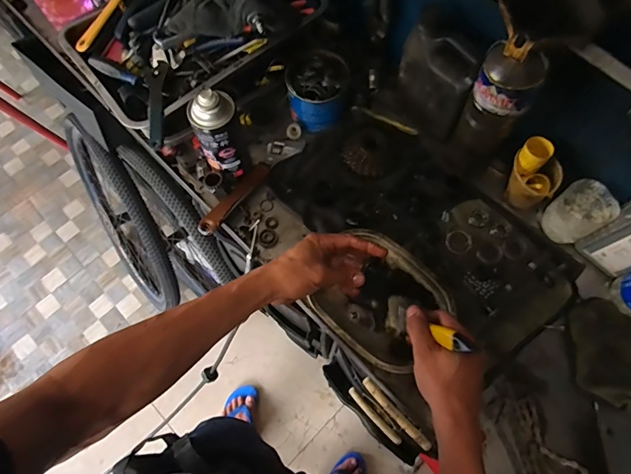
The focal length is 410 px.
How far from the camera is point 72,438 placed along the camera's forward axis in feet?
1.202

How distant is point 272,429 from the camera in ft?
4.358

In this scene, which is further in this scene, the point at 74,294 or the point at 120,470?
the point at 74,294

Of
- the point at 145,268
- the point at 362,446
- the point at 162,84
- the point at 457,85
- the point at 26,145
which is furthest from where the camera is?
the point at 26,145

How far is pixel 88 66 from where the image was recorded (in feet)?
2.225

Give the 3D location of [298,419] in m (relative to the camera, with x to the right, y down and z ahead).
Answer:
(-0.054, 0.594, 1.340)

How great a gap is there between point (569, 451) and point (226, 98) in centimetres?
65.5

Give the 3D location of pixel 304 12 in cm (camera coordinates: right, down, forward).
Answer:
(-1.8, -37.2, 68.2)

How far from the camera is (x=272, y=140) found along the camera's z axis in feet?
2.382

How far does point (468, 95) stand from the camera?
0.578 meters

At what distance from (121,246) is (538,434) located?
4.604 ft

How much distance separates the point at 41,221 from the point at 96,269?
0.305 m

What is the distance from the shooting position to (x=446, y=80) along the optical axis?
586 millimetres

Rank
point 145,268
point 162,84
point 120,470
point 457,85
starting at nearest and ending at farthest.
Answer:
point 120,470 < point 457,85 < point 162,84 < point 145,268

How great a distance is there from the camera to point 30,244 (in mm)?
1605

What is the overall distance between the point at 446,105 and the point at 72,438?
0.613 meters

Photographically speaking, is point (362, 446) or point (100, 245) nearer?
point (362, 446)

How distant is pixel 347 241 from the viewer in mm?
525

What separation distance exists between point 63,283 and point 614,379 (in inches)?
65.25

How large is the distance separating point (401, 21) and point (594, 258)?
47.1 cm

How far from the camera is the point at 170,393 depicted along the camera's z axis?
133.9cm

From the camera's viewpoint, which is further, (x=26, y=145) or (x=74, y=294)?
(x=26, y=145)

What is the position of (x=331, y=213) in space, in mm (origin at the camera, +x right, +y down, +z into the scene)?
(26, -37, 655)
